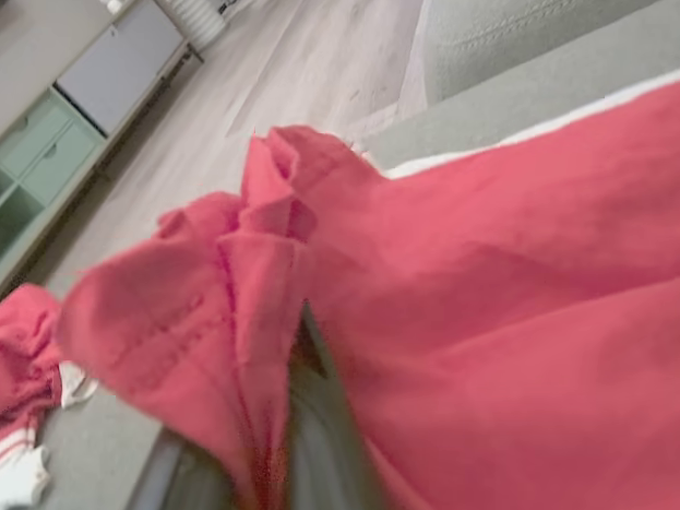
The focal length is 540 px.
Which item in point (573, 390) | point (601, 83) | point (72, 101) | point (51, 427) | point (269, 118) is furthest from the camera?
point (72, 101)

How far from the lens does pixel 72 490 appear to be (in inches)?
10.55

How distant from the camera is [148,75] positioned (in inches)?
99.26

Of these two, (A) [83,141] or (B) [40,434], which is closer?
(B) [40,434]

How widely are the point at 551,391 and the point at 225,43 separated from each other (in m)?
3.090

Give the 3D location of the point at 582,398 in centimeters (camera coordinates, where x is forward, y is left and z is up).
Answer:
(13.5, -5.6, -3.3)

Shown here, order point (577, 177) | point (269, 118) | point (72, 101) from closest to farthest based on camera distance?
point (577, 177) < point (269, 118) < point (72, 101)

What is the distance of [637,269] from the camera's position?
155 millimetres

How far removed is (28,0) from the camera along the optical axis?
8.024ft

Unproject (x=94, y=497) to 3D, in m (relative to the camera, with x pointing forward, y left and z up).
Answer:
(0.255, 0.123, -0.123)

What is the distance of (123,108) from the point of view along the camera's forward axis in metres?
2.341

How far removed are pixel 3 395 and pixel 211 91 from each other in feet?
7.310

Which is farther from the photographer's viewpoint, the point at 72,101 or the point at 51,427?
the point at 72,101

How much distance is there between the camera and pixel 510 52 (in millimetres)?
452

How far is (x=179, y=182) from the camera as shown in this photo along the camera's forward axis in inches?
69.23

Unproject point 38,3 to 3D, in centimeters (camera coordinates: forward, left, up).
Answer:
(249.5, 150.5, 126.8)

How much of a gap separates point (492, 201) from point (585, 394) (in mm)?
63

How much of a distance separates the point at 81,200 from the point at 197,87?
2.637ft

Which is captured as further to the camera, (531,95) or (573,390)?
(531,95)

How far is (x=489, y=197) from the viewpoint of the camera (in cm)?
17.6

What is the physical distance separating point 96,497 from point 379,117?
108.3cm

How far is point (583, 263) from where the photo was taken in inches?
6.22

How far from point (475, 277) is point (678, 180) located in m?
0.064
